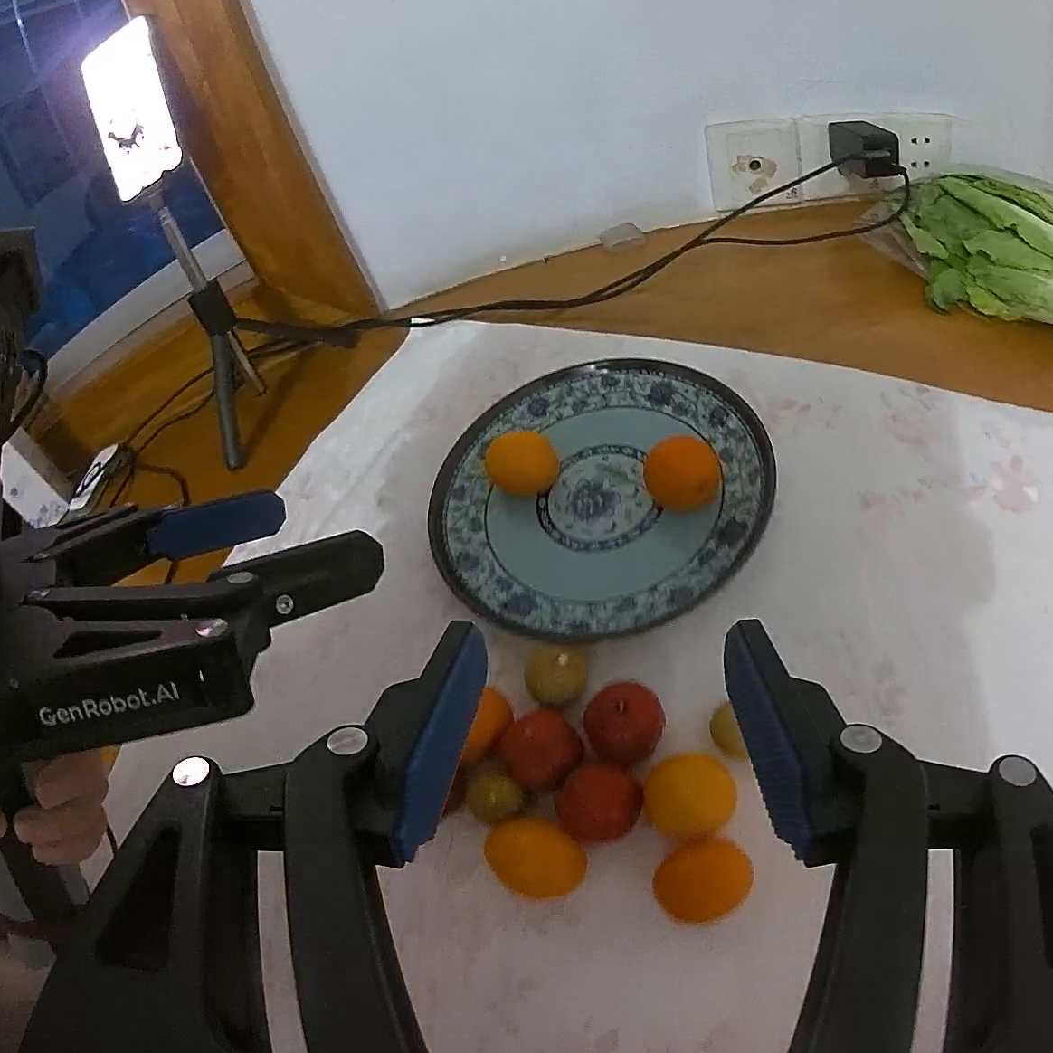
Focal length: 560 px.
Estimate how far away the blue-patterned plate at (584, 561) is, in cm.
27.6
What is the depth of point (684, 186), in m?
0.45
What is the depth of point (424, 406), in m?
0.37
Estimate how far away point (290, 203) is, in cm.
37.8
